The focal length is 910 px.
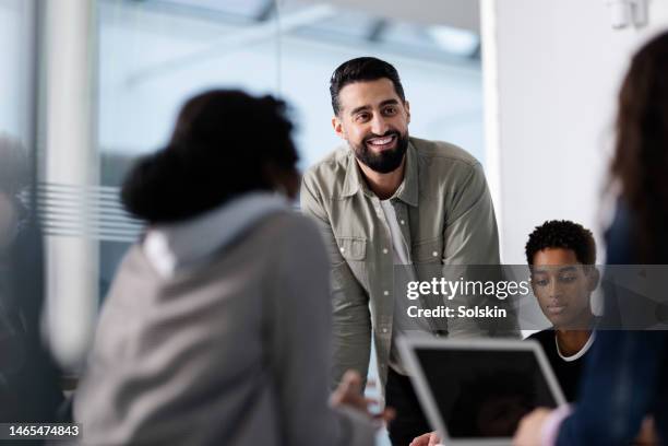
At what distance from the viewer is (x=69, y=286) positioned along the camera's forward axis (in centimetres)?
325

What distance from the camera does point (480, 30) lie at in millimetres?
4469

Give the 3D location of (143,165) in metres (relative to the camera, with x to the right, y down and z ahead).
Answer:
(-0.24, -0.07, 1.17)

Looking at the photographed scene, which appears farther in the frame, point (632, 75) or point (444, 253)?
point (444, 253)

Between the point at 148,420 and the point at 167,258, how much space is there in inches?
7.9

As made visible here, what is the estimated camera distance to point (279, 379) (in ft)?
3.70

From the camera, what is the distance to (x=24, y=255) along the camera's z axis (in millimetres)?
2748

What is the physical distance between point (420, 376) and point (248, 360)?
224 millimetres

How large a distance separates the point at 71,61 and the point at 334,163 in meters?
1.22

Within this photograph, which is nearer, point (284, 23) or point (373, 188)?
point (373, 188)

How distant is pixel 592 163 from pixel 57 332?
84.2 inches

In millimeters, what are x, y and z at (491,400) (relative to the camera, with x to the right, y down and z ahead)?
(218, 245, 1256)

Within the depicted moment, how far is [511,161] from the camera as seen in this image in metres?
3.92

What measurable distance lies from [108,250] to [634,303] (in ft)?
7.55

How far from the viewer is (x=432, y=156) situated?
2705mm

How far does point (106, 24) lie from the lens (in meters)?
3.43

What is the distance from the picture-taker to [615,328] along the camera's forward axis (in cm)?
106

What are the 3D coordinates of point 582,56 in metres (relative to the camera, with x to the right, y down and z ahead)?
(1.01, -0.68, 3.71)

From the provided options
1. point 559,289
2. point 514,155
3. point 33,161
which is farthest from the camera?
point 514,155

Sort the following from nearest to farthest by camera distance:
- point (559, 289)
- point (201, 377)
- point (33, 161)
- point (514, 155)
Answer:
point (201, 377)
point (559, 289)
point (33, 161)
point (514, 155)

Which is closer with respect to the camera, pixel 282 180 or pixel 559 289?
pixel 282 180

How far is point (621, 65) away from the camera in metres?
3.55

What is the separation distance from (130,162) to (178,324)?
2383 mm
